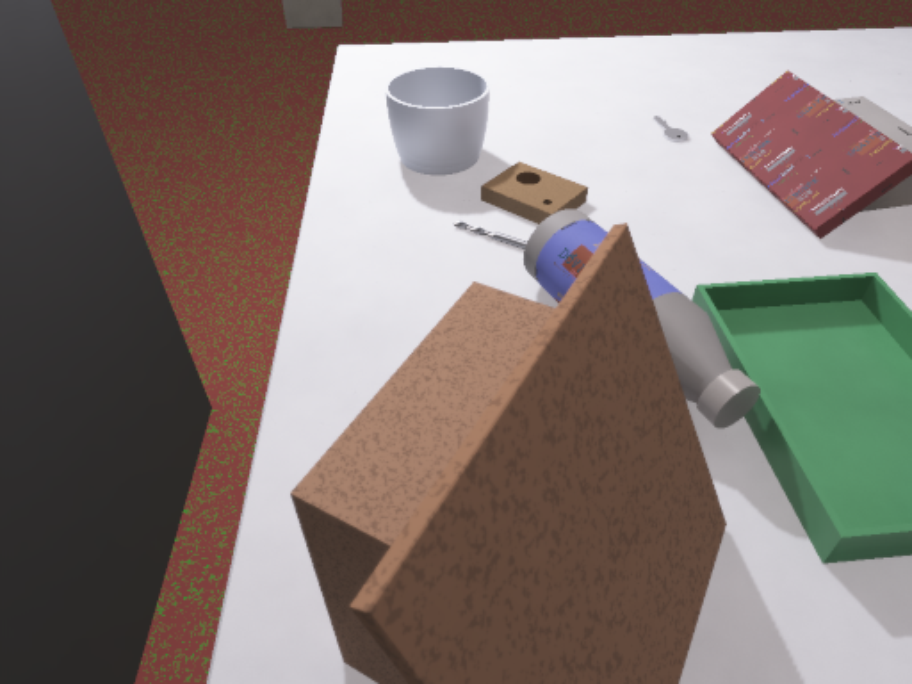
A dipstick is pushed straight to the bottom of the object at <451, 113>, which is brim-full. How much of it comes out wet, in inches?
2.4 in.

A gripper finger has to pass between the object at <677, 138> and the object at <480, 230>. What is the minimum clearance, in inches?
8.7 in.

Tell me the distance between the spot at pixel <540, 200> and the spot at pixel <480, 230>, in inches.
2.2 in.

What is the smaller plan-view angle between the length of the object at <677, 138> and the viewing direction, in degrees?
14°.

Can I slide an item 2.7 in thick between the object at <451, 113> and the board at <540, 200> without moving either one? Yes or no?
No.

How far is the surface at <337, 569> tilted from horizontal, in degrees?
90°.

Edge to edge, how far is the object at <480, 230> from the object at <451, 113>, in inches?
2.9 in.

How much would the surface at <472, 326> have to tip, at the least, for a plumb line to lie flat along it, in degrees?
90°.

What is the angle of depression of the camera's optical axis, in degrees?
43°.

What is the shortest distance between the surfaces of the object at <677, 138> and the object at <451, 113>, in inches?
6.8 in.

